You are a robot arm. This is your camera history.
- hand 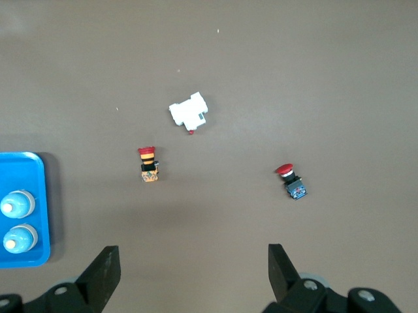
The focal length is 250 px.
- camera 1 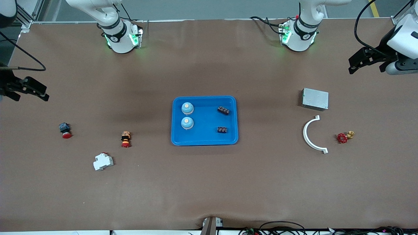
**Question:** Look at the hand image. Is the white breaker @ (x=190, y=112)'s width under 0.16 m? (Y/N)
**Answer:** Y.

